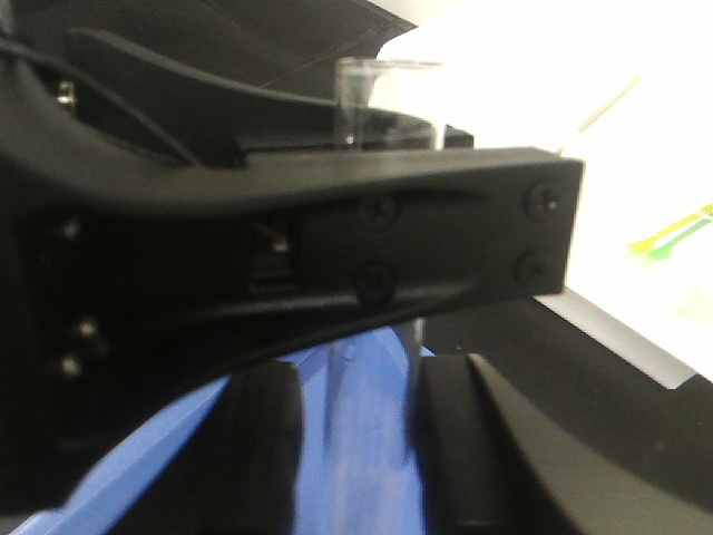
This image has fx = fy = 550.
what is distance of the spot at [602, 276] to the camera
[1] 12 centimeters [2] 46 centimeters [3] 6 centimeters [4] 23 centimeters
2
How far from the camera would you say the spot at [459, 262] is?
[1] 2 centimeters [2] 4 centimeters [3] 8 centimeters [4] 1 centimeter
3
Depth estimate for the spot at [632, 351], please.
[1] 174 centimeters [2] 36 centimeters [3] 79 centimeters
2
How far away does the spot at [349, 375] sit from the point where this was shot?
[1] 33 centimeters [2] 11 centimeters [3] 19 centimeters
2
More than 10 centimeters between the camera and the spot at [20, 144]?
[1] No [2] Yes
1
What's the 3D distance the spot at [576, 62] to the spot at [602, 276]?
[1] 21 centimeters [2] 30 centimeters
1
